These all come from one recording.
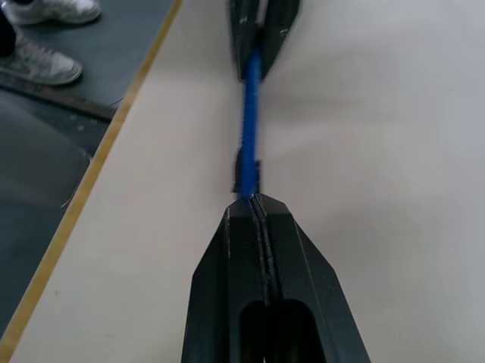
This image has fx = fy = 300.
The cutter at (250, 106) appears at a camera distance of 13.9 cm.
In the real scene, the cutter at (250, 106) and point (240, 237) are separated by 8.5 cm, point to point.
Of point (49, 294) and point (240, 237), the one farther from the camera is point (49, 294).
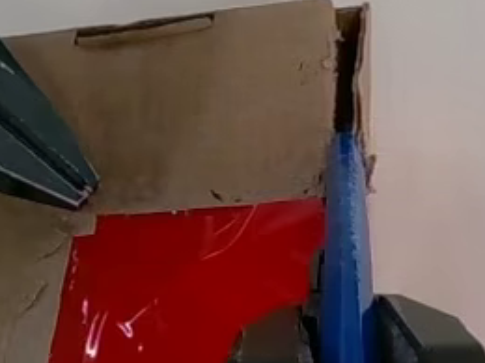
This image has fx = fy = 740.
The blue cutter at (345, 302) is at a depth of 8.2 cm.
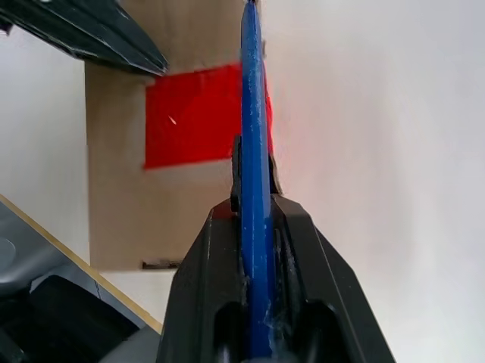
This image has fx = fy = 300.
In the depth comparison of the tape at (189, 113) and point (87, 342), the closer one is the tape at (189, 113).
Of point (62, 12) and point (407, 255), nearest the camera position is point (62, 12).
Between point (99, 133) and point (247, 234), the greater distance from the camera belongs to point (99, 133).
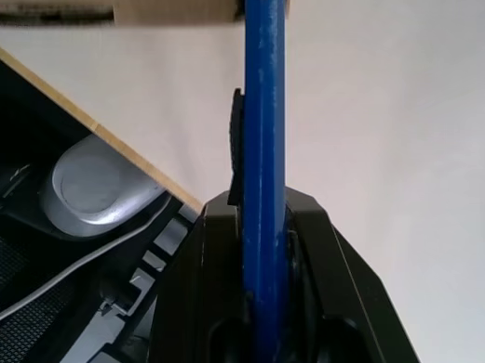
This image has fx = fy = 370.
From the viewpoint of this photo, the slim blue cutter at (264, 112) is 6.7 cm away.
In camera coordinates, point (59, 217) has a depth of 29.9 cm.
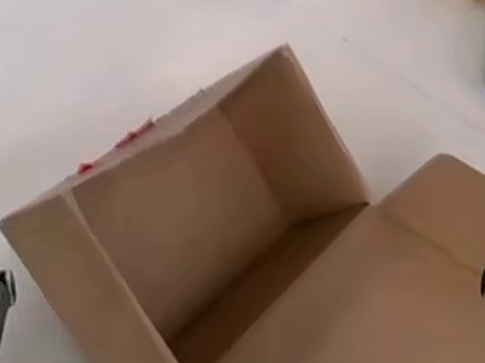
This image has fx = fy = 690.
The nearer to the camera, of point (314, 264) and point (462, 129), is point (314, 264).
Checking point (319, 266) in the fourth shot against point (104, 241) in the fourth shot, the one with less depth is point (319, 266) in the fourth shot.
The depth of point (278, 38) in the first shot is 14.1 cm.
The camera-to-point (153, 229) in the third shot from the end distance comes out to 13.8 cm.
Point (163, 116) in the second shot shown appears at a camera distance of 15.3 cm.
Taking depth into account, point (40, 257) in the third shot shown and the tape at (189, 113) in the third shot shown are 36.3 cm apart.
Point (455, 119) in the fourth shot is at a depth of 14.3 cm.
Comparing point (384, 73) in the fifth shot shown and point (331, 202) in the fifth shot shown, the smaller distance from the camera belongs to point (331, 202) in the fifth shot shown.
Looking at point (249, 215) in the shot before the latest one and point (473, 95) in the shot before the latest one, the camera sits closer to point (249, 215) in the shot before the latest one.
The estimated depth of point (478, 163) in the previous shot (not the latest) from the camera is 15.0 cm.
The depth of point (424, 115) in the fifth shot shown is 47.6 cm.
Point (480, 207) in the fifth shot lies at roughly 32.0 cm from the camera.
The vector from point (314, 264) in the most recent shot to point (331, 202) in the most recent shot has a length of 6.1 cm.
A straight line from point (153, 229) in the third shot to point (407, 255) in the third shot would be 15.3 cm long.
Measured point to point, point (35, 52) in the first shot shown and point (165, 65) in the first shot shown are 92.1 cm apart.
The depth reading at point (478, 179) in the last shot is 33.3 cm.
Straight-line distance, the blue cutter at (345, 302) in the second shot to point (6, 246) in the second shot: 8.8 cm.
